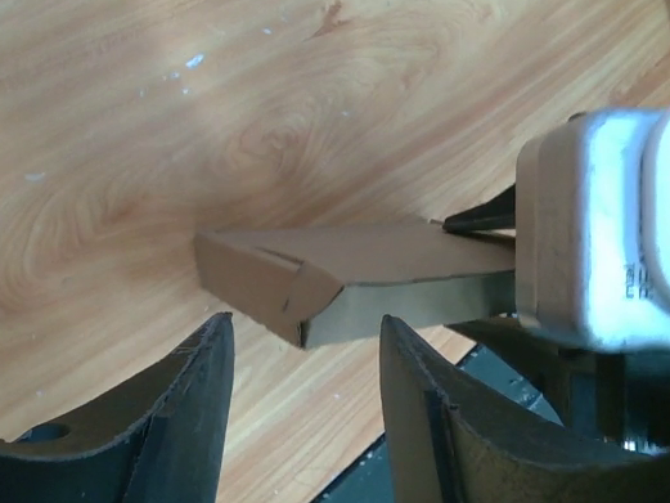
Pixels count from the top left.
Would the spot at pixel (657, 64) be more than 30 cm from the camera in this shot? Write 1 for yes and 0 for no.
1
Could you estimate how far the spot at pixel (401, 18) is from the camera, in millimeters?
290 mm
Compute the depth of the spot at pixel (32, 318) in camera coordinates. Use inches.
7.9 in
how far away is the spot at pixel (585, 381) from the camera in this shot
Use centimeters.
16.7 cm
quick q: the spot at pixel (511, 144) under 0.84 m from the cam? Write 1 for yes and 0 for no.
1
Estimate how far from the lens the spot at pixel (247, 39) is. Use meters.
0.243 m
